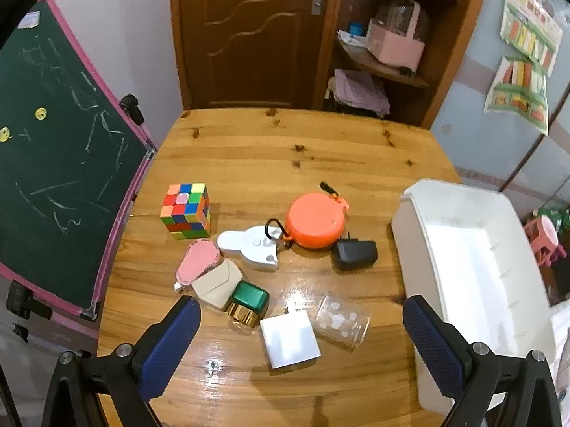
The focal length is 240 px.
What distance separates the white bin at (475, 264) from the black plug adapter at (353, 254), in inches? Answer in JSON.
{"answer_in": 9.5}
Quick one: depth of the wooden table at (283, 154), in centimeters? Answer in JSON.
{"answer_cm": 43.0}
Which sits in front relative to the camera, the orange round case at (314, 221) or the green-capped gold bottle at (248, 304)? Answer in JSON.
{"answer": "green-capped gold bottle"}
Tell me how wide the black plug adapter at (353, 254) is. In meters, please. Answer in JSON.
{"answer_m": 0.044}
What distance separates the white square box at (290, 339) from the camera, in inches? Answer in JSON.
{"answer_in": 9.1}
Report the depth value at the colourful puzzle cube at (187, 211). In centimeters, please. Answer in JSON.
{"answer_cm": 27.4}
